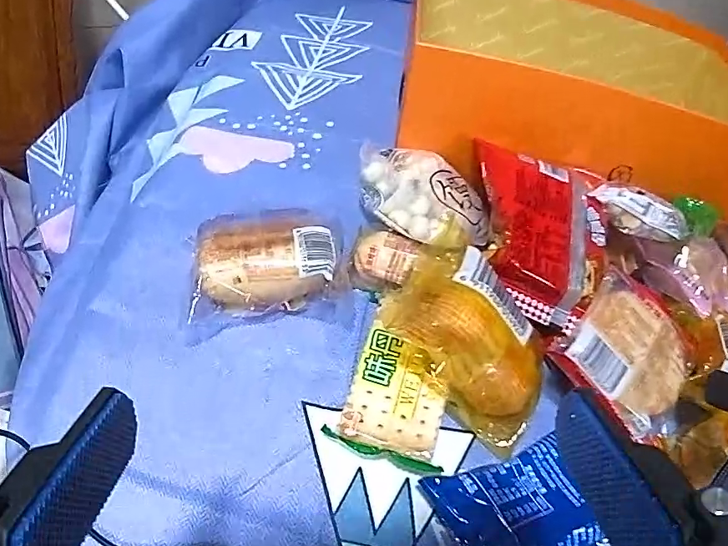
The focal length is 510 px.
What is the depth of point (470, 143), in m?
0.33
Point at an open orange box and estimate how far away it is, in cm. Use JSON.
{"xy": [562, 118], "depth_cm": 30.0}
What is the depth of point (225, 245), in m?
0.28
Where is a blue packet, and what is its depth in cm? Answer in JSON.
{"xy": [520, 519], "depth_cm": 18.7}
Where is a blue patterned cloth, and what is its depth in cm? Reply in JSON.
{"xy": [203, 386], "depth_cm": 26.2}
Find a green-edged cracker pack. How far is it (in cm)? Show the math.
Pixel: (395, 402)
Opposite edges: (353, 381), (441, 419)
Size in pixels = sqrt((441 - 353)^2 + (419 - 381)^2) = 96 px
Physical size ≈ 4.8 cm
Depth = focal length * physical size / size in pixels = 510 * 4.8 / 96 = 25.5 cm
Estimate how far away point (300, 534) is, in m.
0.22
